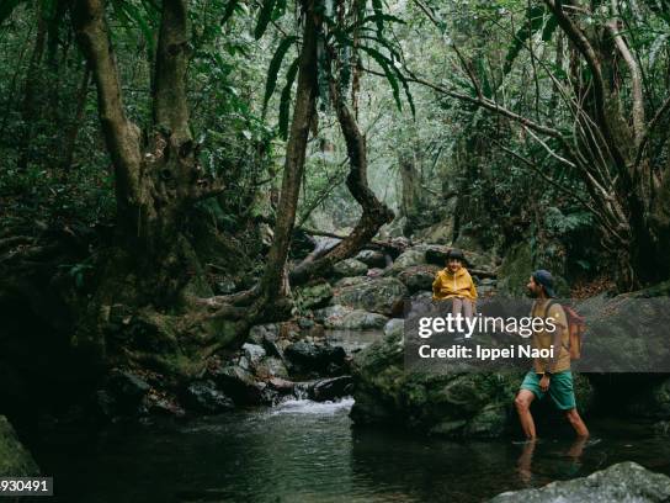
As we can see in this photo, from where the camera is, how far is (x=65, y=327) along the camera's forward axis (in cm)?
785

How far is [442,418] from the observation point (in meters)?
6.90

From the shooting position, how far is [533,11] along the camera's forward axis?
8.10 metres

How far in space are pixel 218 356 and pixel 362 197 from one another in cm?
416

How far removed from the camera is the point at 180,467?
5940 mm

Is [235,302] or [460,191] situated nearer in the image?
[235,302]

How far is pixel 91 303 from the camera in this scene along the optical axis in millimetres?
6872

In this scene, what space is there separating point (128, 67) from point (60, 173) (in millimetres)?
4138

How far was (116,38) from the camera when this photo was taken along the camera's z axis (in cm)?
1120

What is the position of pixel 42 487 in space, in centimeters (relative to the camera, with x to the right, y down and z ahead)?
(-228, 184, 514)

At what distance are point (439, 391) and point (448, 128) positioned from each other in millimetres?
8913

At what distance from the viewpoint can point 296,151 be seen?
5.96 m

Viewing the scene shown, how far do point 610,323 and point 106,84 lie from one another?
6163mm

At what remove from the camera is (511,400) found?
679 centimetres

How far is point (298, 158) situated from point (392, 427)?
130 inches

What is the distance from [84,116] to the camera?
10.6 meters

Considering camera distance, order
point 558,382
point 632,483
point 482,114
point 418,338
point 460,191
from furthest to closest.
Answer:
point 460,191, point 482,114, point 418,338, point 558,382, point 632,483

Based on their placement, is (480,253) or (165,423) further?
(480,253)

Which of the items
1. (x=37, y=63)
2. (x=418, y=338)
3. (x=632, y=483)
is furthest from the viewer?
(x=37, y=63)

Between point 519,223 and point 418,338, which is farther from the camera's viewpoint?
point 519,223

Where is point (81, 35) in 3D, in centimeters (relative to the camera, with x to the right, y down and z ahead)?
(-240, -205, 625)

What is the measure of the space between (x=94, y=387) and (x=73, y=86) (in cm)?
500

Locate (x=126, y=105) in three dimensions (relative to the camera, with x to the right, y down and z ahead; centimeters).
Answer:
(-324, -227, 1022)
